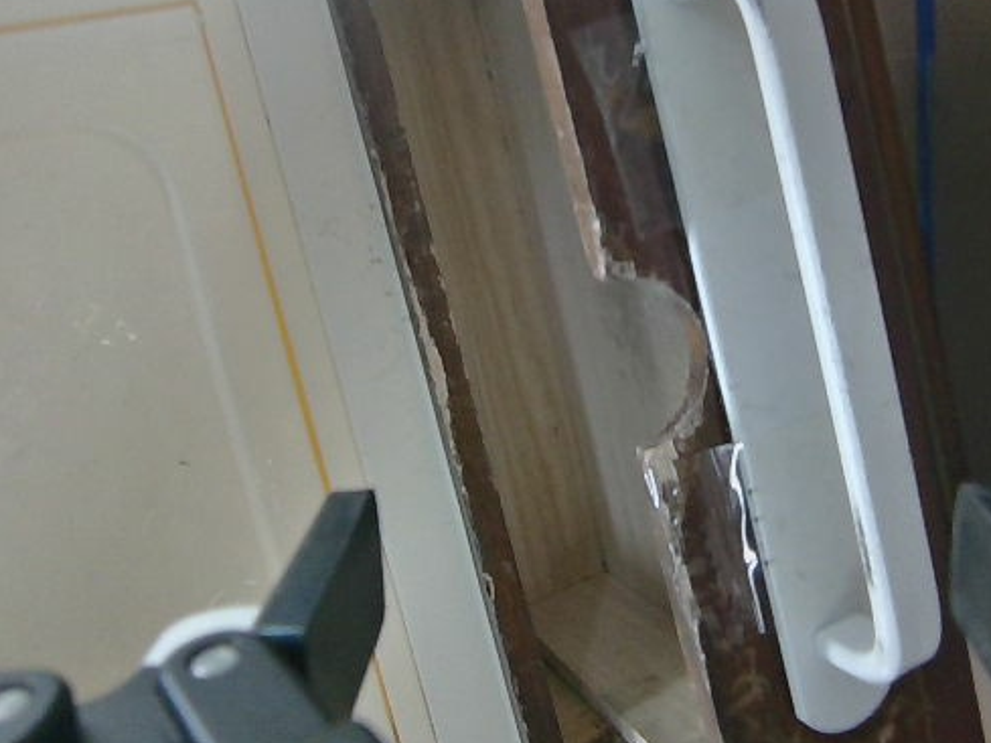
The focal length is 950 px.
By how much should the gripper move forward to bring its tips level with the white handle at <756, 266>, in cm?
about 5.4 cm

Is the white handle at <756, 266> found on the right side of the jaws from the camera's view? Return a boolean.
true

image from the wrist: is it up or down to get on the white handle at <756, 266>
up

